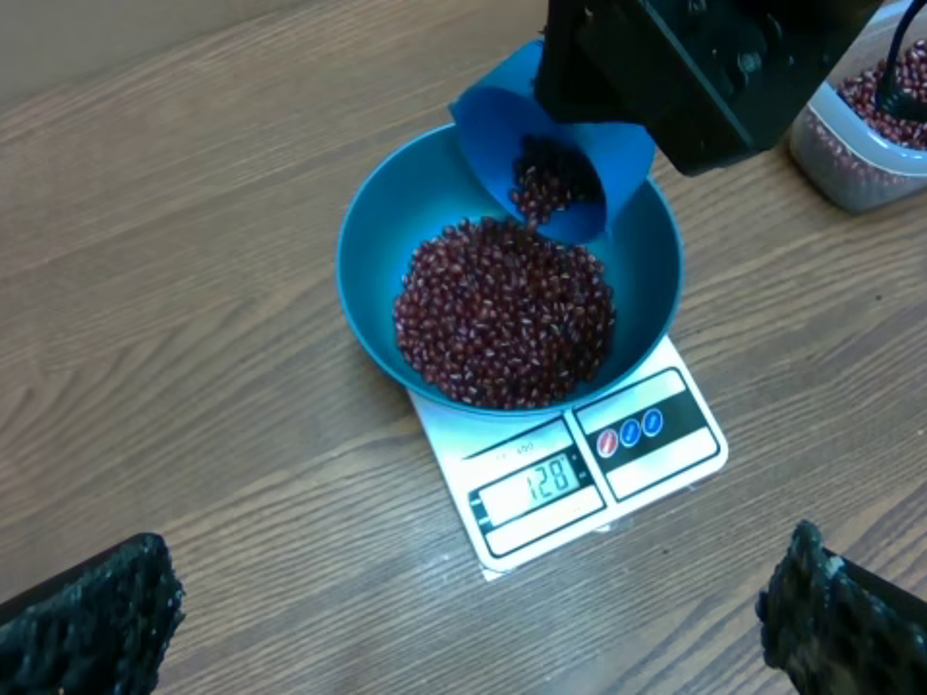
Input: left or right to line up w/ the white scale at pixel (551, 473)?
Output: right
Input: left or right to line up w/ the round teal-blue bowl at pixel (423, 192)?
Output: left
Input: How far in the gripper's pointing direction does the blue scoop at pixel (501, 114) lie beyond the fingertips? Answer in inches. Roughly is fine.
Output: 9 inches
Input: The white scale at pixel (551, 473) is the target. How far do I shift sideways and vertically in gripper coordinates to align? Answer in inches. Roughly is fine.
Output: 1 inch right / 6 inches down
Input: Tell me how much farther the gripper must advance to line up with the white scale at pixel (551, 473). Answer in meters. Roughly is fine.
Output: 0.21 meters
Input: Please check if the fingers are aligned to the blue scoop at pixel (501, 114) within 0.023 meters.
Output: no
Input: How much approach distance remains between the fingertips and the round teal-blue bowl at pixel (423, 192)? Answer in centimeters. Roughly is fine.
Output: 29 centimeters
